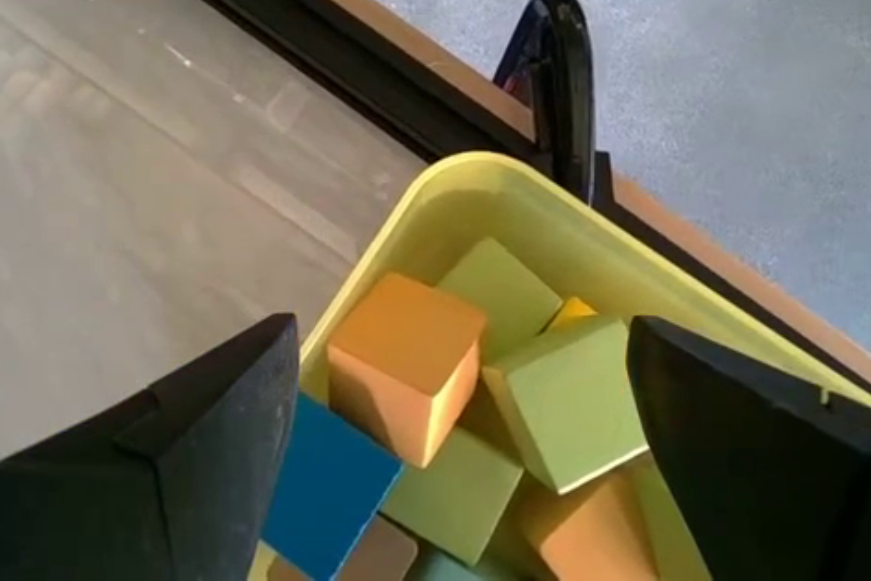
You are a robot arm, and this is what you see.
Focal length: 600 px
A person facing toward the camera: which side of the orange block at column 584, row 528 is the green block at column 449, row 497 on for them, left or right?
Right.
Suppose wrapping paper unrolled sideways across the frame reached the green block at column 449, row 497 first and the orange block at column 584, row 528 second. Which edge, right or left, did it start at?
Left.
